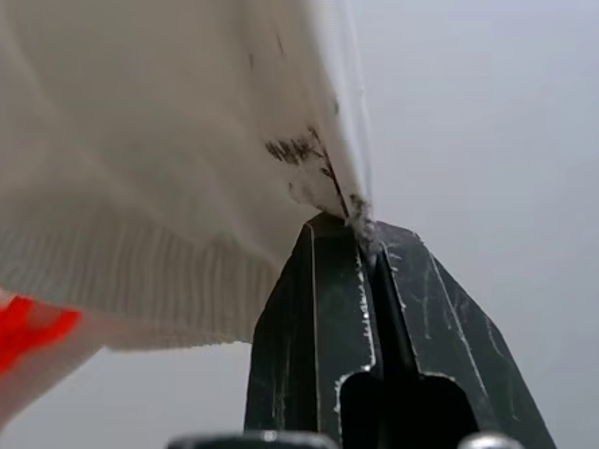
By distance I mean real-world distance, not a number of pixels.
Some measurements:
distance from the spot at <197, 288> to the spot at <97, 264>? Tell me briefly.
The distance is about 2.8 cm.
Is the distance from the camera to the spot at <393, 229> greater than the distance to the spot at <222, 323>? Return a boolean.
false
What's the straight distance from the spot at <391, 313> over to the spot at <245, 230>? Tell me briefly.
Roughly 4.9 cm in a straight line.
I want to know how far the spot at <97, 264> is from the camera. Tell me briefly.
Around 12.8 cm.
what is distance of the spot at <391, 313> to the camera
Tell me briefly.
6.7 cm from the camera.
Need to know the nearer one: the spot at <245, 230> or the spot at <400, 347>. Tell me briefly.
The spot at <400, 347>, it seems.
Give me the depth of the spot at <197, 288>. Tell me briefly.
11.8 cm.
